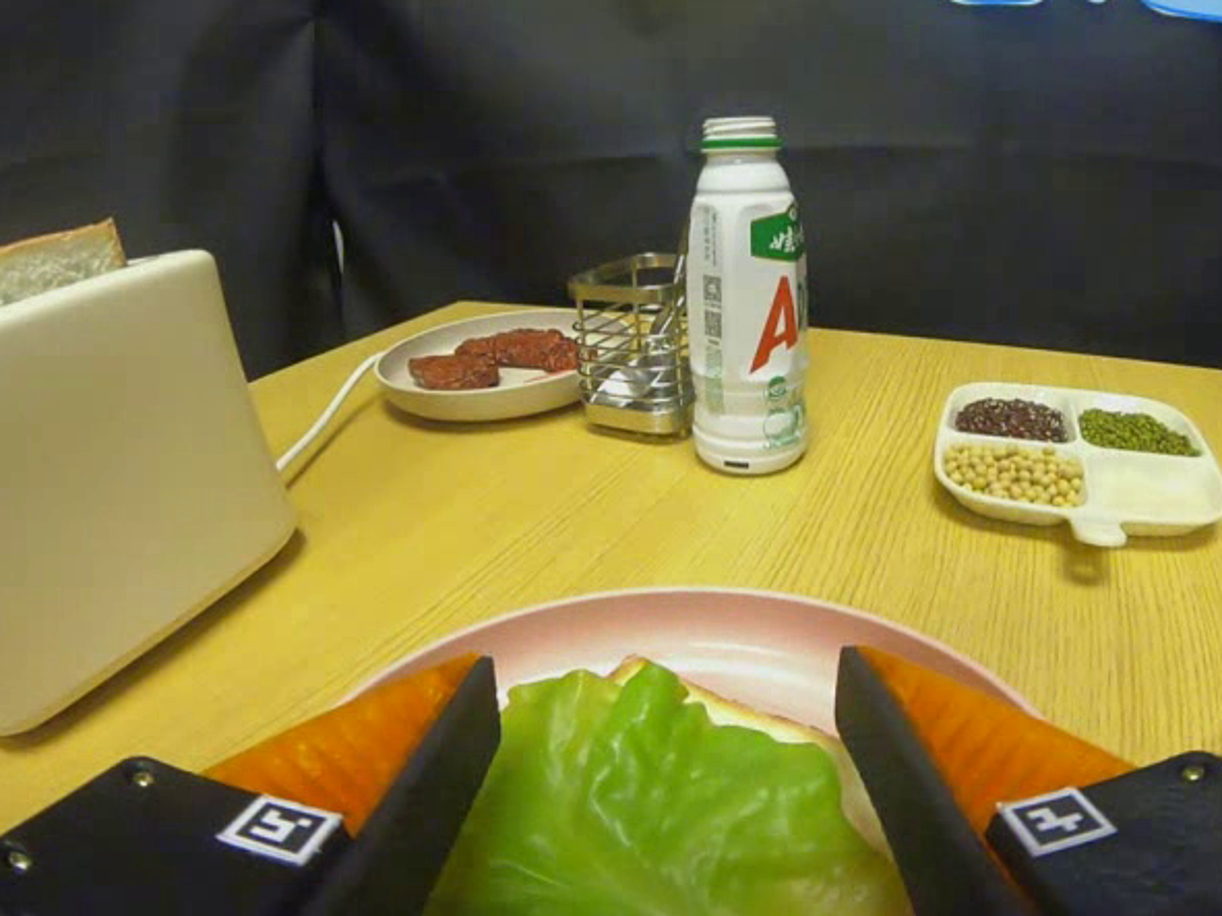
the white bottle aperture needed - 0.06 metres
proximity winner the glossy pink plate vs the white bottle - The glossy pink plate
